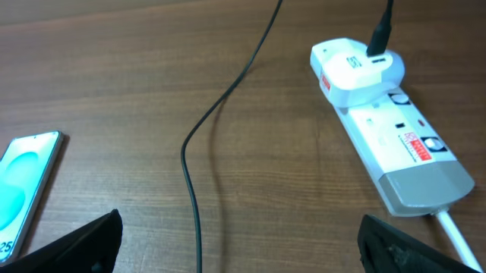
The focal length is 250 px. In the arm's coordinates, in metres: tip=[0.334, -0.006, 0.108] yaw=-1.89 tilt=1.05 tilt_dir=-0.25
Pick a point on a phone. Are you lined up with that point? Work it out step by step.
Phone: at (31, 152)
Going straight down, the gripper lands at: (258, 267)
Gap right in the picture: about -0.252 m
Gap up in the picture: about 0.117 m
Picture right, in the arm's axes = (cos(yaw), sin(yaw)) = (cos(-1.89), sin(-1.89)) = (-0.314, -0.949)
Picture up, in the arm's axes = (-sin(yaw), cos(yaw)) = (0.949, -0.314)
Move = gap right * picture right + gap up * picture up = -0.252 * (-0.314, -0.949) + 0.117 * (0.949, -0.314) = (0.190, 0.202) m
New position = tip + move = (0.334, -0.006) + (0.190, 0.202) = (0.524, 0.196) m
Distance to move = sqrt(0.190^2 + 0.202^2) = 0.277 m
Lined up (within 0.02 m)? 0.277 >= 0.02, so no
